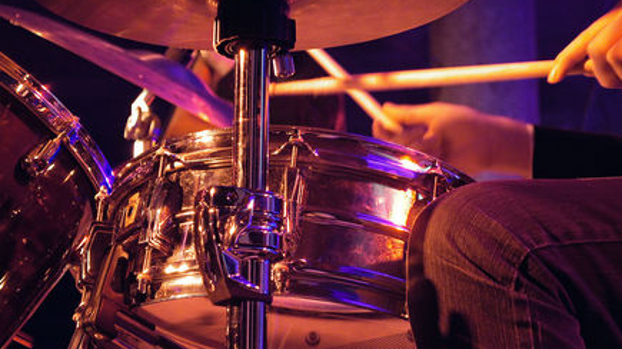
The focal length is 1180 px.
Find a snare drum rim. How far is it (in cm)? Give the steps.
Position in the image: (369, 145)
Edges: (117, 168), (472, 179)
Apparent size = √((472 - 117)² + (179 - 168)²) = 355 px
Real size ≈ 34.6 cm
Depth = focal length · real size / apparent size = 1180 · 34.6 / 355 = 115.0 cm
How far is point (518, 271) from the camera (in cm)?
79.4
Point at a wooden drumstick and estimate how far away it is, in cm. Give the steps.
Position in the image: (419, 79)
Edges: (270, 90), (585, 70)
Apparent size = √((585 - 270)² + (90 - 70)²) = 316 px
Real size ≈ 31.8 cm
Depth = focal length · real size / apparent size = 1180 · 31.8 / 316 = 118.7 cm
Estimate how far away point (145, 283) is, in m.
1.105
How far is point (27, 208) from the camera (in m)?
1.168
